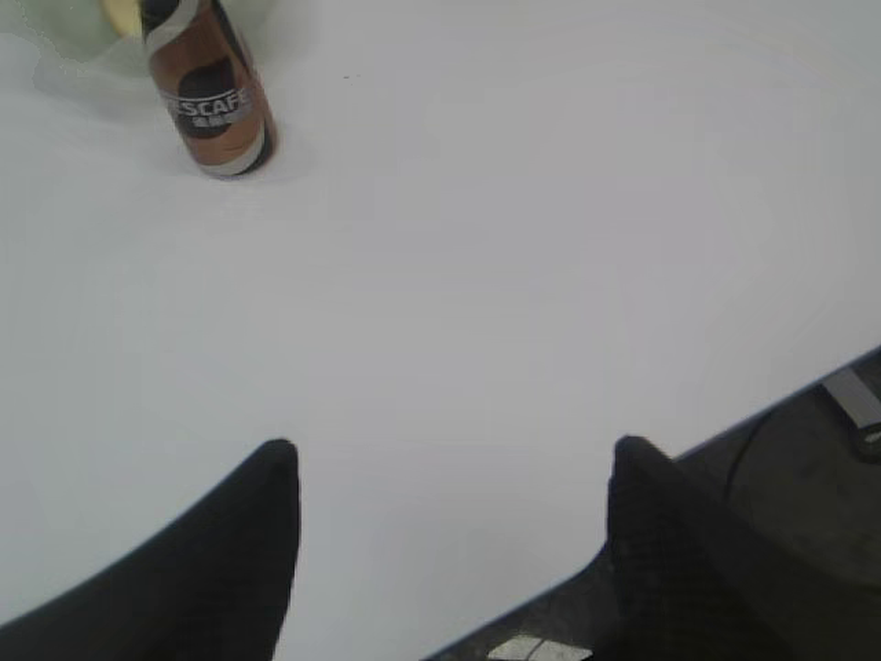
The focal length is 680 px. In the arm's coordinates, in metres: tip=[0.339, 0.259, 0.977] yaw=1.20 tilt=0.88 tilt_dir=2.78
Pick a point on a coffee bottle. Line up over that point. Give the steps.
Coffee bottle: pixel (203, 72)
Where the gripper would land: (447, 609)
Offset right in the image ≈ -0.132 m
Offset up in the image ≈ 0.254 m
Image right, in the arm's axes = (cos(yaw), sin(yaw)) = (cos(1.20), sin(1.20)) = (0.362, 0.932)
Image up, in the arm's axes = (-sin(yaw), cos(yaw)) = (-0.932, 0.362)
Move = offset right × image right + offset up × image up = -0.132 × (0.362, 0.932) + 0.254 × (-0.932, 0.362) = (-0.285, -0.031) m
Goal = tip + move = (0.339, 0.259) + (-0.285, -0.031) = (0.054, 0.228) m
Length of the move = √((-0.285)² + (-0.031)²) = 0.287 m
Lined up before the move (within 0.02 m)? 0.287 ≥ 0.02, so no
